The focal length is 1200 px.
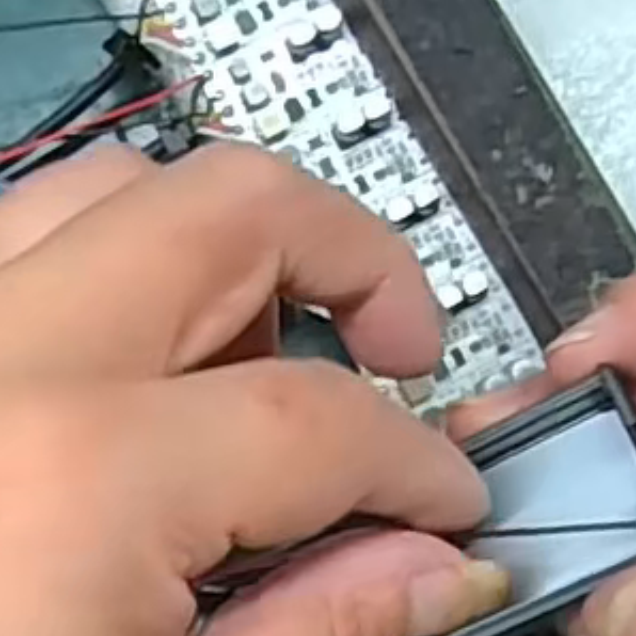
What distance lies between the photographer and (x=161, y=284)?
0.475 feet

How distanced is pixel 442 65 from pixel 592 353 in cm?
11.8

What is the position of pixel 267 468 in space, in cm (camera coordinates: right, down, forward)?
(-0.6, 1.7, 13.3)

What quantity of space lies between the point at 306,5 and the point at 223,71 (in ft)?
0.085

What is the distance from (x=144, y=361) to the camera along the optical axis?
14.4 centimetres

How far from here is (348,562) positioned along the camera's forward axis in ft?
0.545

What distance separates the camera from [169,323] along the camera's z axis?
14.6 cm

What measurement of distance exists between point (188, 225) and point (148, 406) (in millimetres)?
31

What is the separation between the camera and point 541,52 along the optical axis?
0.986 ft

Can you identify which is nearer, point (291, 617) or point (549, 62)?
point (291, 617)

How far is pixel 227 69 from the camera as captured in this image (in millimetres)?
287

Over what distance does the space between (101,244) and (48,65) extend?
0.174 meters

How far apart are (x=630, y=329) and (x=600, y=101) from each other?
135 mm

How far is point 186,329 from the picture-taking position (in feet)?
0.484

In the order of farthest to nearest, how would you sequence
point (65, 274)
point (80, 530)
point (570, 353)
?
point (570, 353)
point (65, 274)
point (80, 530)

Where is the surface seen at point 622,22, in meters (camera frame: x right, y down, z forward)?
(0.075, -0.073, 0.303)

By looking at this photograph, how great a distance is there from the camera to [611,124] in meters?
0.302

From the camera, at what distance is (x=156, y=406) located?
0.413 ft

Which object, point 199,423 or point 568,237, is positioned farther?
point 568,237

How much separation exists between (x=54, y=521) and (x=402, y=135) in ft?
0.625

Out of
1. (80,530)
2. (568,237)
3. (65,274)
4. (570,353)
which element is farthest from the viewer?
(568,237)

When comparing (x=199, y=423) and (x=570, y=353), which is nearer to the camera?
(x=199, y=423)

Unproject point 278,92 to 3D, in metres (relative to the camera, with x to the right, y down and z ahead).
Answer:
(-0.009, -0.053, 0.288)
